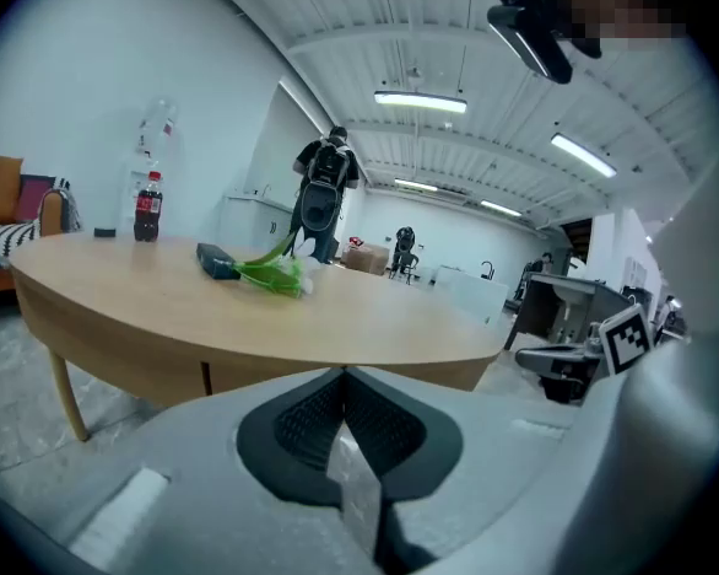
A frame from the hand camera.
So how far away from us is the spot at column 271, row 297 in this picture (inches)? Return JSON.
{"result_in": 8.6}
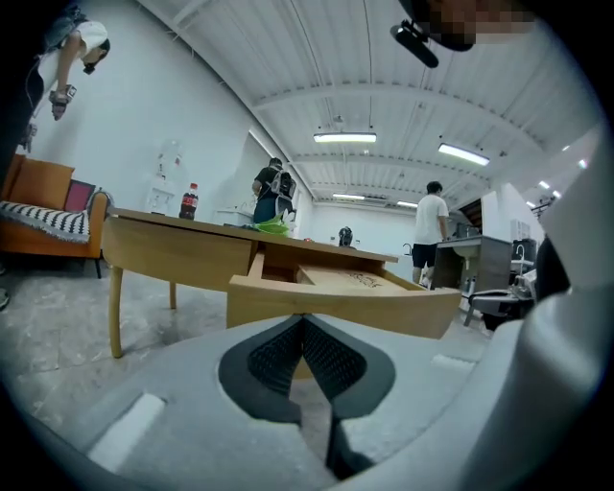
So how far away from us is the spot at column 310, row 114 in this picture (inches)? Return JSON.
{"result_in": 88.7}
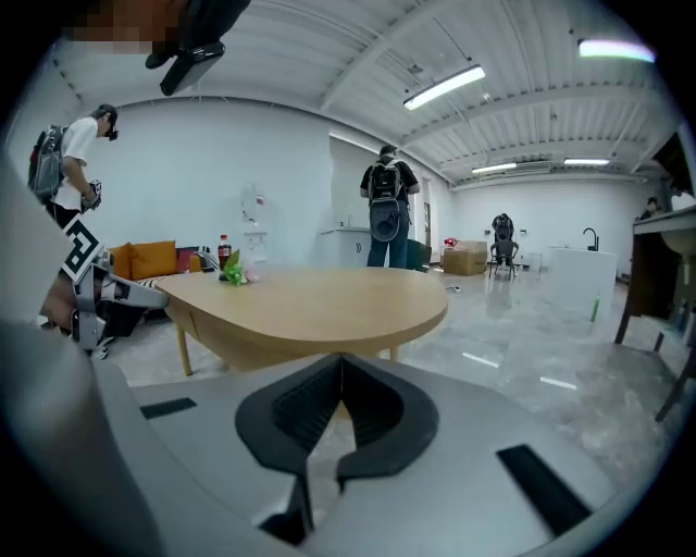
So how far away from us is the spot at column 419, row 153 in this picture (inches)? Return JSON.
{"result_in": 133.7}
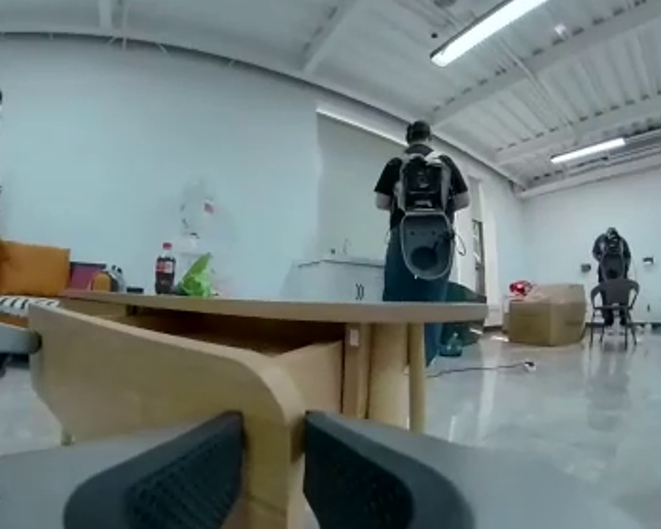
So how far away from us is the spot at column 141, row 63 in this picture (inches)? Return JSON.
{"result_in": 76.9}
